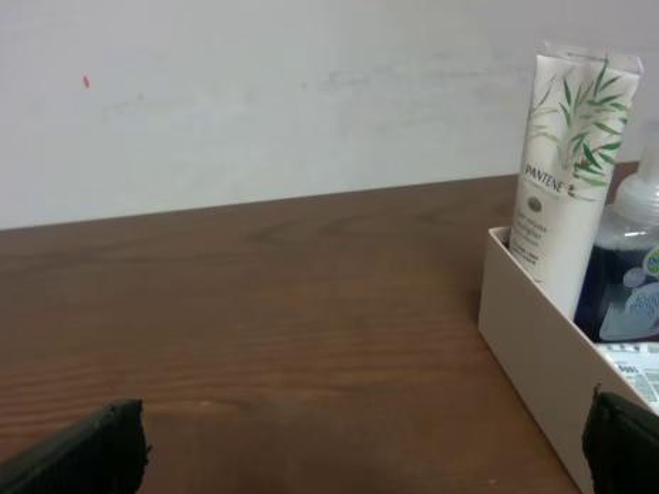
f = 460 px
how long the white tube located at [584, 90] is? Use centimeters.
12.7 centimeters.
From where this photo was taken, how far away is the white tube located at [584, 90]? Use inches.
9.3 inches.
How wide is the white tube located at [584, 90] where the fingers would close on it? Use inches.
2.0 inches.
